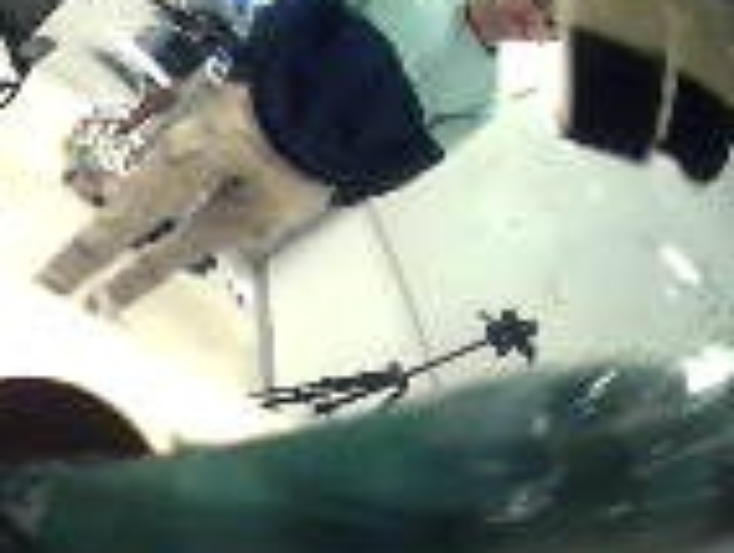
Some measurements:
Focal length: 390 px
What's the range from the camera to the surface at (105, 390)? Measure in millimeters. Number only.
395
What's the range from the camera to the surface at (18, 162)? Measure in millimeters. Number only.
1358
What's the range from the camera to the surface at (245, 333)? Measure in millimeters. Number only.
2097
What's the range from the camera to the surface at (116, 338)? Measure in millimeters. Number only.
460
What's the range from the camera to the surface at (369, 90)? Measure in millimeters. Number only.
859
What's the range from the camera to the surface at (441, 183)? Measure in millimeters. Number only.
2125
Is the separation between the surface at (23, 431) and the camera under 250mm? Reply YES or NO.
YES
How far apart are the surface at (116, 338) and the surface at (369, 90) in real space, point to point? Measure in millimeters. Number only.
714
